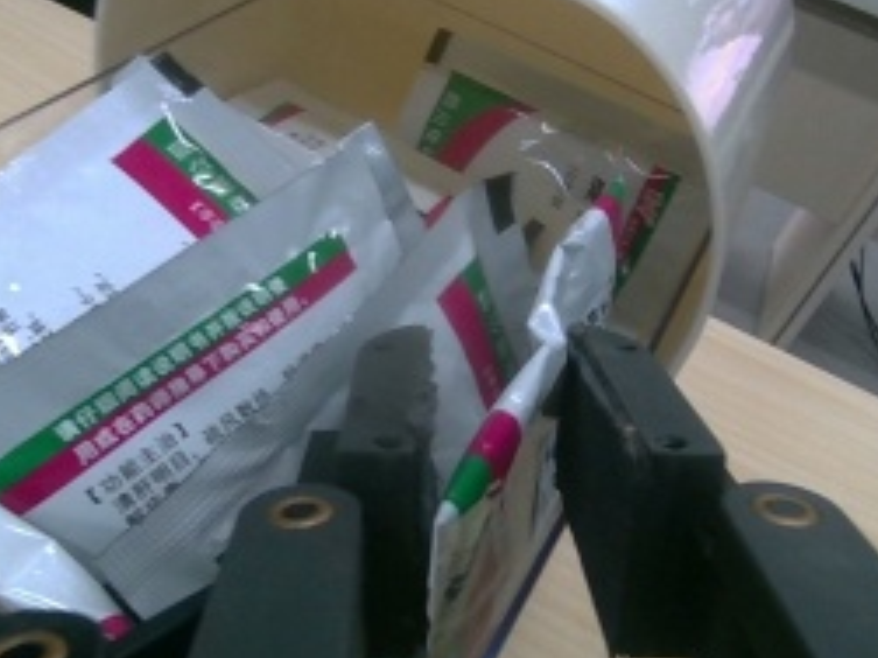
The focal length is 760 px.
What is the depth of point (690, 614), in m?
0.076
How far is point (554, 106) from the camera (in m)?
0.190
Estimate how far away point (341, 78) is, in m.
0.203
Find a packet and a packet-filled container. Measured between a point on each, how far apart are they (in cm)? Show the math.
Packet: pixel (78, 432), depth ≈ 9.2 cm
Packet-filled container: pixel (634, 8), depth ≈ 11.1 cm
Offset across the image ≈ 9.4 cm
Depth offset = 11.1 − 9.2 = 1.9 cm
Total distance = √(offset across the image² + depth offset²) = √(9.4² + 1.9²) = 9.6 cm
